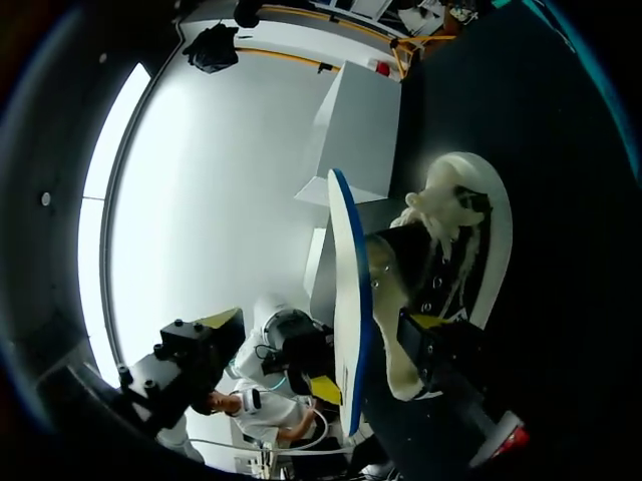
| point (288, 335) range from camera | 10.9 inches |
| the shoe located at (456, 230) distance from lens | 5.4 inches |
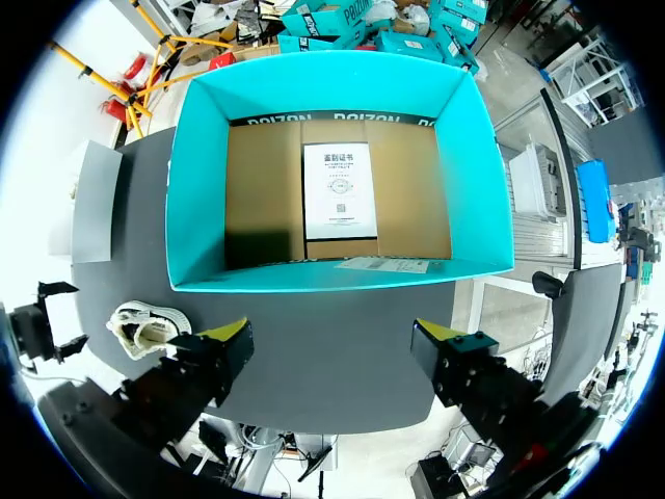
| point (427, 238) range from camera | 13.5 inches |
| the white printed sheet located at (339, 189) distance from lens | 13.6 inches |
